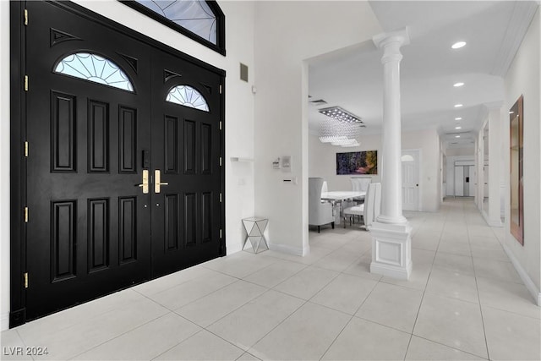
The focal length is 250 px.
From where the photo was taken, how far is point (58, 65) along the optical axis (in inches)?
89.0

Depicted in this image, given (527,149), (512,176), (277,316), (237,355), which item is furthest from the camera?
(512,176)

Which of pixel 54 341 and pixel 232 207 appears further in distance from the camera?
pixel 232 207

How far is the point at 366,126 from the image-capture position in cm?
869

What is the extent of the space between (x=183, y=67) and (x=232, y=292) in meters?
2.78

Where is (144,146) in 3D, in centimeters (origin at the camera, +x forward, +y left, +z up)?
(284, 141, 38)

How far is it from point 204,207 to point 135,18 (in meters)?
2.34

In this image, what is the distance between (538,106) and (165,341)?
3810 mm

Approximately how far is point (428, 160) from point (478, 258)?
5774 mm

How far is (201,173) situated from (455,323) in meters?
3.06

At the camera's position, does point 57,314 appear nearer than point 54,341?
No

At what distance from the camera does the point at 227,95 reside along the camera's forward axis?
3.86 m

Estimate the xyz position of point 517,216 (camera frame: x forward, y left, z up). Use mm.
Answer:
(3197, -3116, -447)

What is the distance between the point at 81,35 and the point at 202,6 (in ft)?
6.20

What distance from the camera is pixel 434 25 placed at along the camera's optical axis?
2.79 m

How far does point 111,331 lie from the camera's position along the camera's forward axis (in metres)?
1.93

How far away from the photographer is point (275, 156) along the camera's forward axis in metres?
4.05

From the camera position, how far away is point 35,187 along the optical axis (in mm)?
2121

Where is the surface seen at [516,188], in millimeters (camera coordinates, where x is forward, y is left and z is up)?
(3275, -3170, -109)

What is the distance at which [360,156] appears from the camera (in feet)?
32.5

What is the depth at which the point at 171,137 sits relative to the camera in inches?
123

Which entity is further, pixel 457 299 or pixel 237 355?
pixel 457 299

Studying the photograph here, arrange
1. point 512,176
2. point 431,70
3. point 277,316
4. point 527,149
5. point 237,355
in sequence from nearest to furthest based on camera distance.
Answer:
point 237,355, point 277,316, point 527,149, point 512,176, point 431,70
